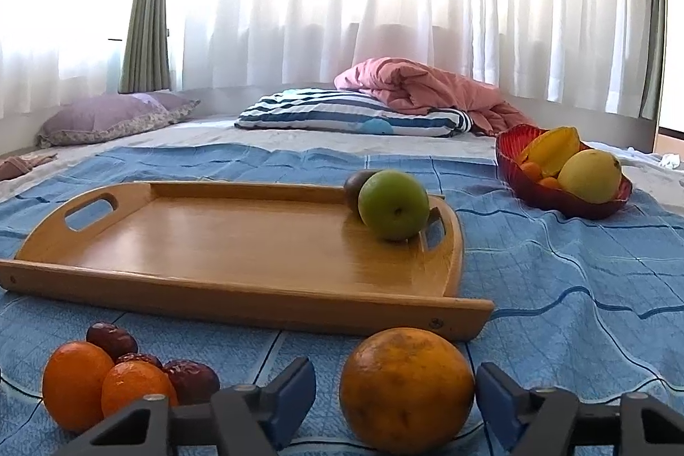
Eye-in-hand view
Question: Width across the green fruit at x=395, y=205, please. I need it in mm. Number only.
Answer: 57

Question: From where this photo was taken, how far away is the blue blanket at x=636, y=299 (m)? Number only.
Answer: 0.305

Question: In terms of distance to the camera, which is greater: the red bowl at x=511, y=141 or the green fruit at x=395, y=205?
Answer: red bowl

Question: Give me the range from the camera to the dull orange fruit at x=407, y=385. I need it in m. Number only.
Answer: 0.145

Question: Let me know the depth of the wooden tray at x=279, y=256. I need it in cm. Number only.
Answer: 32.1

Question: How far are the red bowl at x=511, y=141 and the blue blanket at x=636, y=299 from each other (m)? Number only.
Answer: 0.389

